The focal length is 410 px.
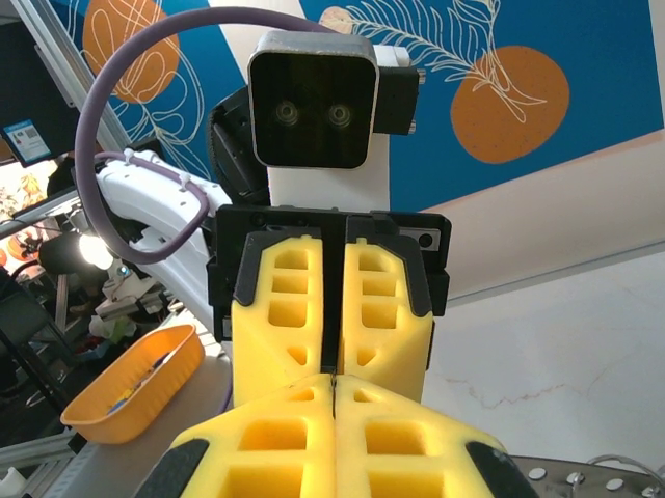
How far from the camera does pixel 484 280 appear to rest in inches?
28.04

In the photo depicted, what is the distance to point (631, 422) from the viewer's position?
360 mm

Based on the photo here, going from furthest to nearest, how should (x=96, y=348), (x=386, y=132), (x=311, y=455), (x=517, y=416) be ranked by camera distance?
1. (x=96, y=348)
2. (x=517, y=416)
3. (x=386, y=132)
4. (x=311, y=455)

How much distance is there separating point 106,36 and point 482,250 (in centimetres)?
69.6

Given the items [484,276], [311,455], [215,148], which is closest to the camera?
[311,455]

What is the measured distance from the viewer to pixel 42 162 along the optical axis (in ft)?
2.490

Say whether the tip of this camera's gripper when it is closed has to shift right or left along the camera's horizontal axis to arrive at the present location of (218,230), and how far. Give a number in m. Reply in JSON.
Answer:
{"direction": "left", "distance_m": 0.045}

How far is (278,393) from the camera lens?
8.0 cm

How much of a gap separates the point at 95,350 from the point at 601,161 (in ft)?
11.089

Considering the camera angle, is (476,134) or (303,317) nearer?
(303,317)

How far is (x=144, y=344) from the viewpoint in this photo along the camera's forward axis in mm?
824

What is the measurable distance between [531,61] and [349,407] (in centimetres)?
62.4

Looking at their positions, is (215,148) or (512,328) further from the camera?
(512,328)

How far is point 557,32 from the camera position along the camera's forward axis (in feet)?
1.768

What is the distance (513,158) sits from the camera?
61.6 cm

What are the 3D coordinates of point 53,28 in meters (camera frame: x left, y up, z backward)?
(0.432, 0.344, -0.630)

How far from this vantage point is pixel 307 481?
5.5cm

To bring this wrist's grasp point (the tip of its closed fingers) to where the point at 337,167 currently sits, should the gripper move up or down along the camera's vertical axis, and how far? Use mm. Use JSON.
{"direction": "up", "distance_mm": 65}

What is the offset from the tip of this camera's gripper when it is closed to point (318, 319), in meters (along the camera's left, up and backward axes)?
(0.005, 0.015, -0.015)

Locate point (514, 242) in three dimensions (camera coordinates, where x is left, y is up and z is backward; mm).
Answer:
(-306, 11, -675)

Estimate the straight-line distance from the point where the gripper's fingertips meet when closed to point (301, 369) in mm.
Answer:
10

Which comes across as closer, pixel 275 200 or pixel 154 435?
pixel 275 200

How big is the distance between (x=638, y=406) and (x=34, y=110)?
963 millimetres

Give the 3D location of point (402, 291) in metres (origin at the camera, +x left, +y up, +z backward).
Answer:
(-0.021, -0.012, -0.120)

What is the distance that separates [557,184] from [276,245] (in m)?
0.620

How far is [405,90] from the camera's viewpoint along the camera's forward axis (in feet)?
0.460

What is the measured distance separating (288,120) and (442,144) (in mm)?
524
